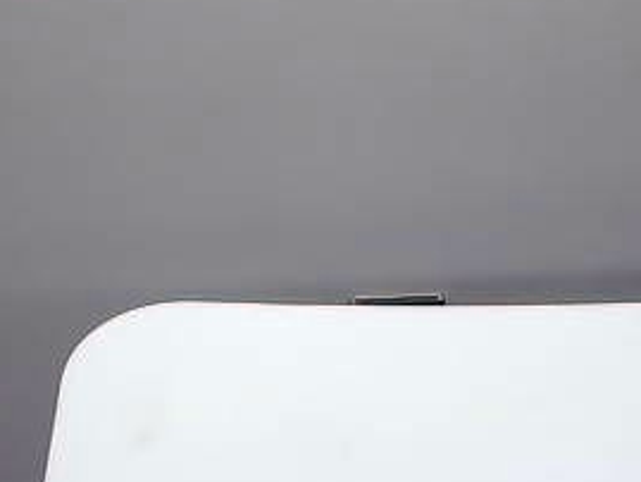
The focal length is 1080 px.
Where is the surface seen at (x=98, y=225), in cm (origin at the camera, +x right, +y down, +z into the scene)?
(-18.5, -1.3, 90.9)

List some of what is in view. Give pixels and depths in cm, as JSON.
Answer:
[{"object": "worktop", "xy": [625, 471], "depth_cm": 44.6}]

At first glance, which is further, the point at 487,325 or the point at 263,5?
the point at 263,5

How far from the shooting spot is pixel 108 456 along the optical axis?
460 millimetres

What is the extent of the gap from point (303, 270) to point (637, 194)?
29.2cm

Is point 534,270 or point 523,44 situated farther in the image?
point 534,270

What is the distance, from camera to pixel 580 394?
1.576 ft

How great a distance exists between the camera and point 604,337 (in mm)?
509

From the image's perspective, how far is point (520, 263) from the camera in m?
0.952

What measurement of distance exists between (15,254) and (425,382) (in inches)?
20.94

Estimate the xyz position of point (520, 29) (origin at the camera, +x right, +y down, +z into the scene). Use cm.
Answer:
(15.4, -16.2, 81.7)

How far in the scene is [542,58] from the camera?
2.732 feet

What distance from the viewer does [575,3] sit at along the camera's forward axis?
80.6 cm

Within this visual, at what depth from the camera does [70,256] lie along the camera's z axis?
36.49 inches

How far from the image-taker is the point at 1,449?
1.065 meters

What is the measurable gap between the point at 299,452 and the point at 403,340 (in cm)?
8.2

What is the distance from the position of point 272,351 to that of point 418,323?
71 millimetres

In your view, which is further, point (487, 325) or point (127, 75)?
point (127, 75)
